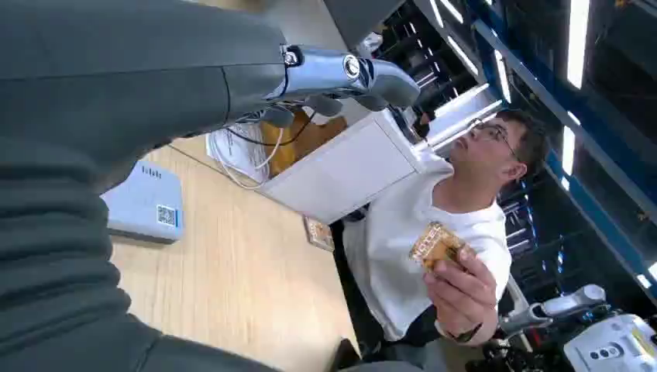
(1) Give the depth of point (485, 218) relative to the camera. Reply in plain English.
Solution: It's 76.2 centimetres away.
